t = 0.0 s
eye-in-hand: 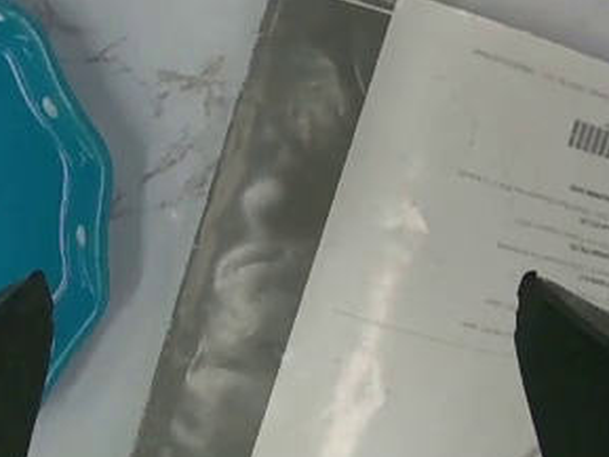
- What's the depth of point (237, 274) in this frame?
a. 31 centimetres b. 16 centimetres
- a. 31 centimetres
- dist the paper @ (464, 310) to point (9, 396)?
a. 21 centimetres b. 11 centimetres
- a. 21 centimetres
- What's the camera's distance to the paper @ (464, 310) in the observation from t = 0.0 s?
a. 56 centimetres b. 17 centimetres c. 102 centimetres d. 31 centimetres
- d. 31 centimetres
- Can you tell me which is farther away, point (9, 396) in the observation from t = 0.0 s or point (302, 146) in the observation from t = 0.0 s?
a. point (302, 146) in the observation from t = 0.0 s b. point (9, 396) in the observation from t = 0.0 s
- a. point (302, 146) in the observation from t = 0.0 s
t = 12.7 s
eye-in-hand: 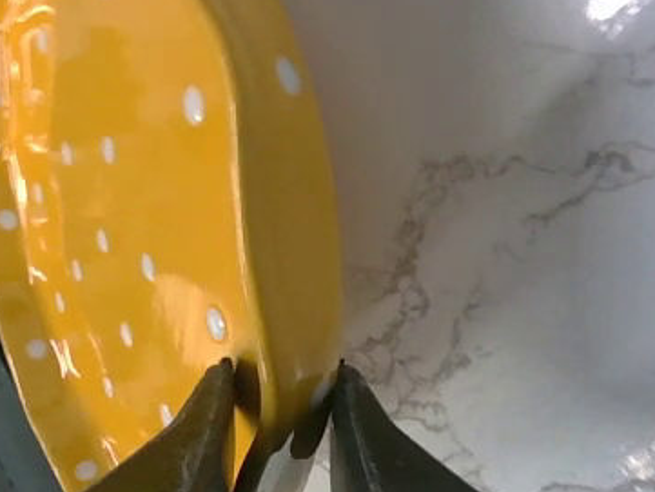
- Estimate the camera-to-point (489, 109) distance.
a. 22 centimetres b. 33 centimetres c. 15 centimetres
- c. 15 centimetres
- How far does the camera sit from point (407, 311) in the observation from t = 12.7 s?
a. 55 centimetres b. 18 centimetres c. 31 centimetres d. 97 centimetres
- b. 18 centimetres
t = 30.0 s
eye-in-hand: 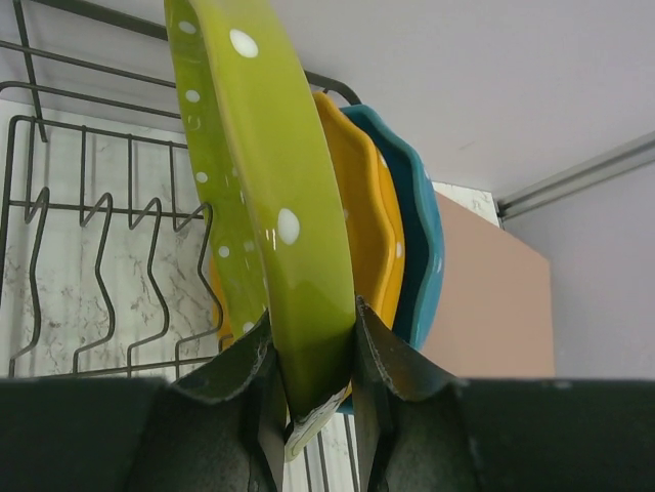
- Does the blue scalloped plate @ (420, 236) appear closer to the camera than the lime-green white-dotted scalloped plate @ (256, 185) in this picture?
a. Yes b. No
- b. No
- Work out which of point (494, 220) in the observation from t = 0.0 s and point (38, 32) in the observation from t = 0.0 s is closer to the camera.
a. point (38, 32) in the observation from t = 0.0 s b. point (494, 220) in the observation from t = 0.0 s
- a. point (38, 32) in the observation from t = 0.0 s
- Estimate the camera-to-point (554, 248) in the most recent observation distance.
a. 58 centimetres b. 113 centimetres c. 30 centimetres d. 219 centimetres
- a. 58 centimetres
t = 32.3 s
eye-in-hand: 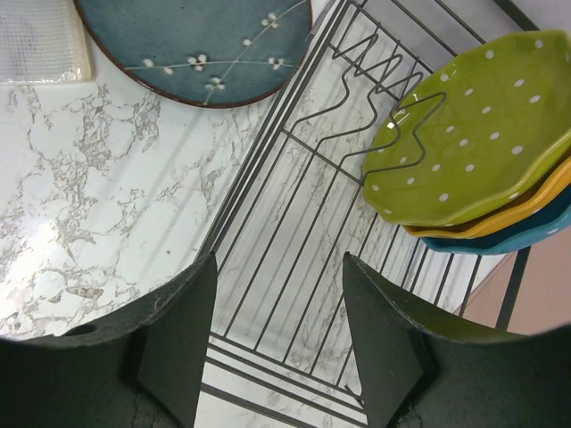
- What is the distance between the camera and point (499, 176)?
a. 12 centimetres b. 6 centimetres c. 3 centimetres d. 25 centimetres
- d. 25 centimetres
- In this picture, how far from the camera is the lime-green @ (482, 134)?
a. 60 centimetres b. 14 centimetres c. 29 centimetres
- c. 29 centimetres
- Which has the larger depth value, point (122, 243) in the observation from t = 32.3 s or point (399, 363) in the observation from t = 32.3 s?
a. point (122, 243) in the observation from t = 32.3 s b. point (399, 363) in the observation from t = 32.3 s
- a. point (122, 243) in the observation from t = 32.3 s
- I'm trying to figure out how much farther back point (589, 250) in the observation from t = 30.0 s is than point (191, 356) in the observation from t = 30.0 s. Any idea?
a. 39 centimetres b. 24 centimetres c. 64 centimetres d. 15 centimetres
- b. 24 centimetres
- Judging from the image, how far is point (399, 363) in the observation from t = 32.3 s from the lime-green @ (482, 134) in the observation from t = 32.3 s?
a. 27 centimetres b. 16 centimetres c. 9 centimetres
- a. 27 centimetres
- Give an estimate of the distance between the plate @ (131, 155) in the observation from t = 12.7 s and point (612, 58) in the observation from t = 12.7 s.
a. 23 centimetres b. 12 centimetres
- b. 12 centimetres
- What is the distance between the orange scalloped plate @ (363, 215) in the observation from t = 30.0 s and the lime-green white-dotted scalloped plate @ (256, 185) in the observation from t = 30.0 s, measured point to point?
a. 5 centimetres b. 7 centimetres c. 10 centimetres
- c. 10 centimetres
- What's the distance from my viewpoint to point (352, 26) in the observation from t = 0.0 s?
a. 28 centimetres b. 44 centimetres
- a. 28 centimetres
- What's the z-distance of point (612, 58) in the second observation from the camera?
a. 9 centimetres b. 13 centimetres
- b. 13 centimetres
